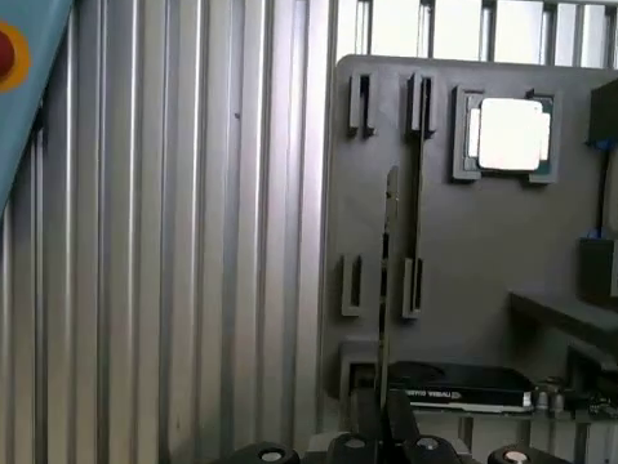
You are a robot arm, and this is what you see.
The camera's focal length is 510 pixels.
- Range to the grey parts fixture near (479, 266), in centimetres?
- 31.6 centimetres
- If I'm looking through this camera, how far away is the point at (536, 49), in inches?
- 12.7 inches
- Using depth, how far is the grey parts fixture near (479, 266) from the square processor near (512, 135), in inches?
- 3.2 inches
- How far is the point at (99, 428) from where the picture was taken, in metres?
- 0.331 metres
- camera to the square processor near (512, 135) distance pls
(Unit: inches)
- 11.9 inches
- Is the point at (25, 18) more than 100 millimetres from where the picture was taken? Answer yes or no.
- Yes
